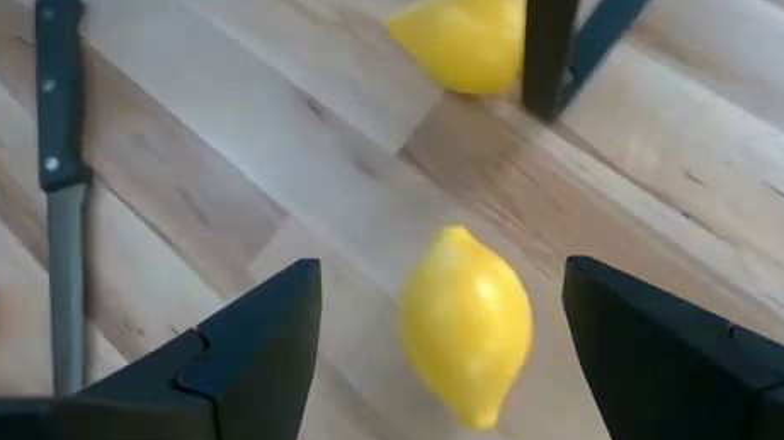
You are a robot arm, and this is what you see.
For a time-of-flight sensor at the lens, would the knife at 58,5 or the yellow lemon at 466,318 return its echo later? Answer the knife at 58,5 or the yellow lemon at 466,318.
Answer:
the knife
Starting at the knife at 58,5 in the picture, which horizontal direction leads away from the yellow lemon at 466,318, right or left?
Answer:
left
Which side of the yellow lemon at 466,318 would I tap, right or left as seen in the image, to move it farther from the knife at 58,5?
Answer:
left
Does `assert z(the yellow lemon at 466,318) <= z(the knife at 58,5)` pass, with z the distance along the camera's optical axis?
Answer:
yes
